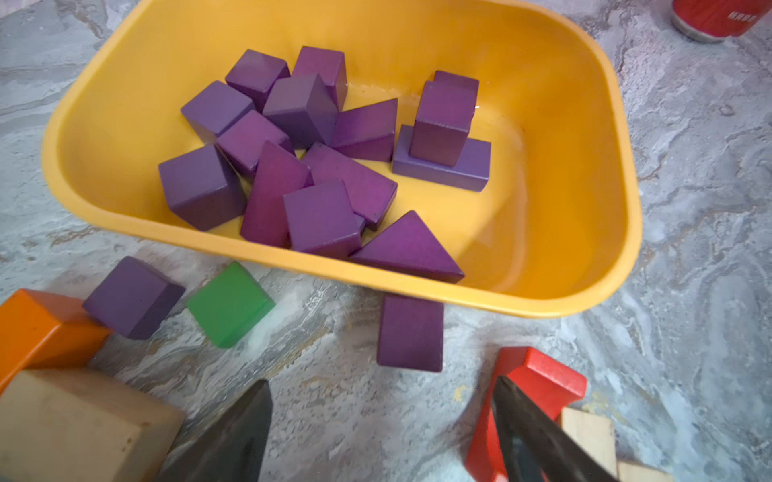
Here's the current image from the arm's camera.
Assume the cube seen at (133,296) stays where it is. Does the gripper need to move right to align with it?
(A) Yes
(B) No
B

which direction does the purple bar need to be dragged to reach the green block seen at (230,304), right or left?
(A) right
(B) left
B

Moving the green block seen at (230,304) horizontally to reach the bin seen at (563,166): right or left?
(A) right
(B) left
A

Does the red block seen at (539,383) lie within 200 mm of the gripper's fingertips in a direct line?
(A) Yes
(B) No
A

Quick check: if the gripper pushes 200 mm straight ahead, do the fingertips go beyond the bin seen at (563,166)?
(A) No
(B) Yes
B

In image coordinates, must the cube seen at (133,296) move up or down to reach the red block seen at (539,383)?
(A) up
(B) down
B

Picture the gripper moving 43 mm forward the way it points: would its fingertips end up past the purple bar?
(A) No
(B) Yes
B

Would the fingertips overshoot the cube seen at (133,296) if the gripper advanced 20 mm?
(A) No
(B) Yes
A

